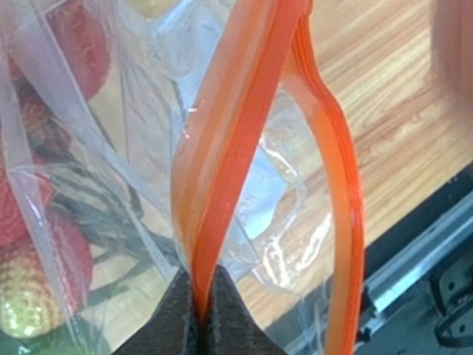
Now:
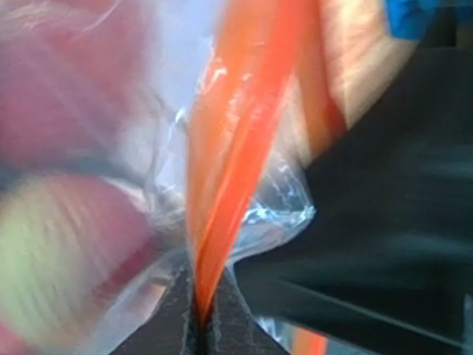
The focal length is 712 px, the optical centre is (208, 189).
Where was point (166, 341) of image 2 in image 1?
on the gripper
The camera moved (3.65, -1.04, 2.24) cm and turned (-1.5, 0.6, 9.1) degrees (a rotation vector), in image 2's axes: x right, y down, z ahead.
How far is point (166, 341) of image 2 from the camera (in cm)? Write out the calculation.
Same point in image 1: it moves with the camera, so can't triangulate
Depth ≈ 10.2 cm
